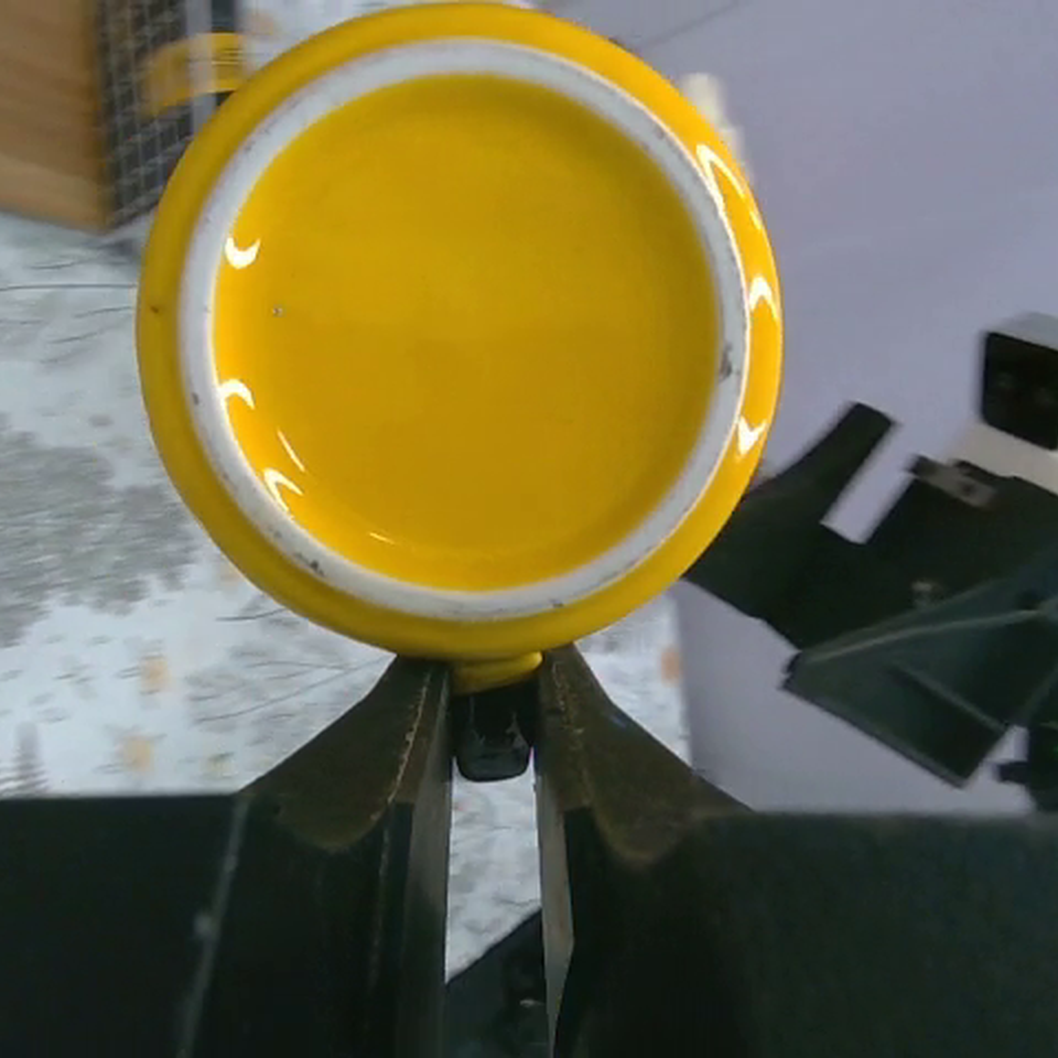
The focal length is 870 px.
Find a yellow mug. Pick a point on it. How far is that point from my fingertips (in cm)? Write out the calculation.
Where the fingertips would meet: pixel (495, 641), depth ≈ 14.9 cm
Yellow mug: pixel (459, 298), depth ≈ 10.5 cm
Ahead = object depth − fingertip depth = 10.5 − 14.9 = -4.4 cm
Right of the fingertips ≈ -0.4 cm
Down from the fingertips ≈ -4.7 cm
Distance = √(ahead² + right² + down²) = √((-4.4)² + (-0.4)² + (-4.7)²) = 6.5 cm
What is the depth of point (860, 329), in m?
0.776
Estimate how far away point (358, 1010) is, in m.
0.061
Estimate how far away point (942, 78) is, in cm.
72.1
